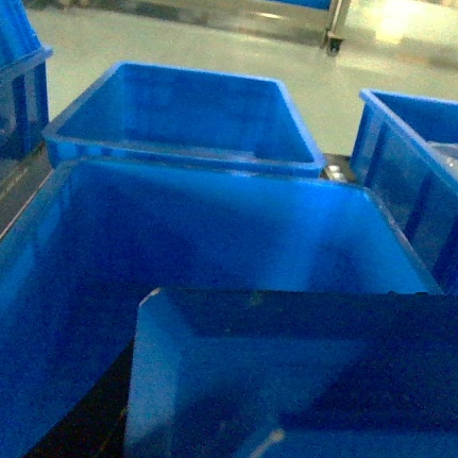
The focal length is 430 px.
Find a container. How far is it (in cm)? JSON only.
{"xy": [143, 112], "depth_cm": 85.9}
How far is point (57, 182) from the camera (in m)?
0.387
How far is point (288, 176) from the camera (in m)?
0.464
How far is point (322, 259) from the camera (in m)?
0.503
